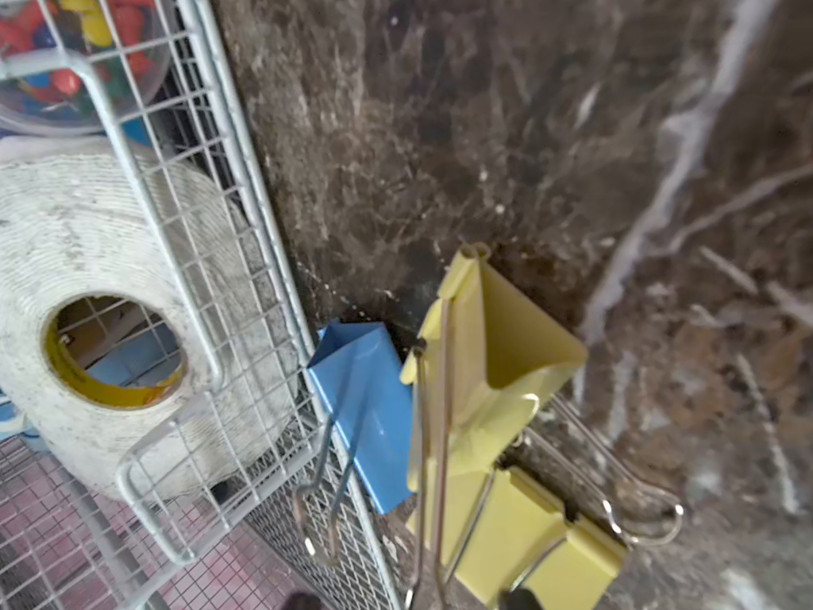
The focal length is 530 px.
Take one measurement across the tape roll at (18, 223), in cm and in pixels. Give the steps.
Actual span: about 9.5 cm
Edge pixels: (6, 393), (222, 194)
Apparent span = sqrt((222 - 6)^2 + (393 - 194)^2) = 294 px
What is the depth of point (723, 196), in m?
0.078
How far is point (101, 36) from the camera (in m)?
0.135
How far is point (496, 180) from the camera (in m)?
0.105
